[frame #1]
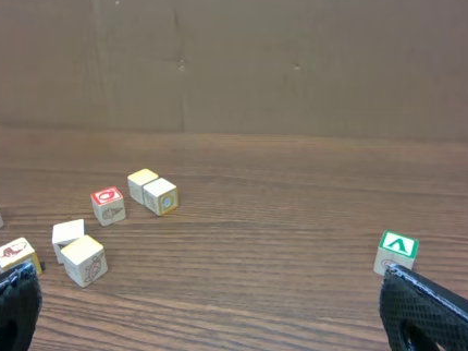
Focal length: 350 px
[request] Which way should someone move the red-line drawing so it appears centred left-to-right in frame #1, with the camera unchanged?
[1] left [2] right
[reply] [2]
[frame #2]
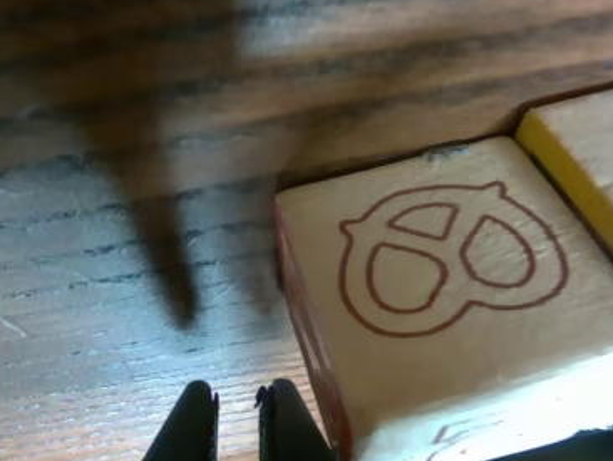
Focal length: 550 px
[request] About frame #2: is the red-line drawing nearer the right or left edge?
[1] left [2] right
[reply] [2]
